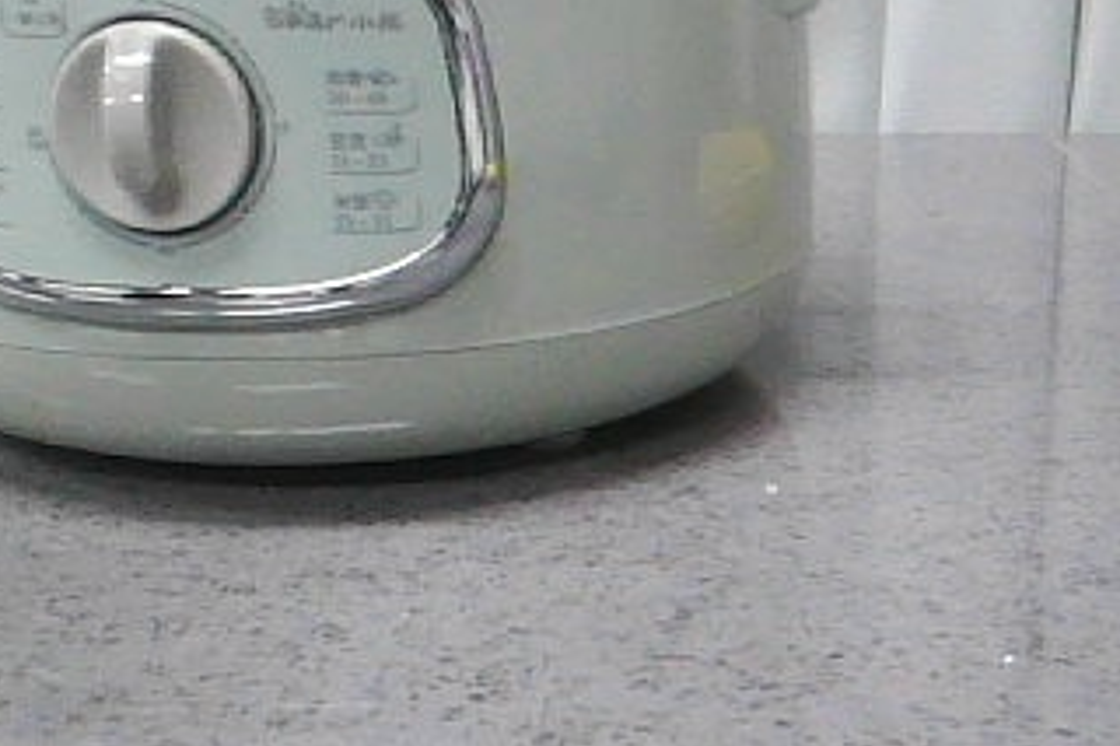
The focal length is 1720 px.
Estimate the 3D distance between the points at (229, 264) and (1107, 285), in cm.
59.7
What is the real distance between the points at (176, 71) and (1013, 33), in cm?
57.6
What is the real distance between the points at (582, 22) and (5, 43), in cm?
11.1
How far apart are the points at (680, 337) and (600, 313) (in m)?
0.03
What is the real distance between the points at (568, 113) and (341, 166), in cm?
5.0
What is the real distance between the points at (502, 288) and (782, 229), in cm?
8.6
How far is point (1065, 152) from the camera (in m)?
0.83
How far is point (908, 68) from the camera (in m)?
0.82
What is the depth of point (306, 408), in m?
0.35
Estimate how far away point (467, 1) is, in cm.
33.5
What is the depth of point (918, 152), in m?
0.83
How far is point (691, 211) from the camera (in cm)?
38.0
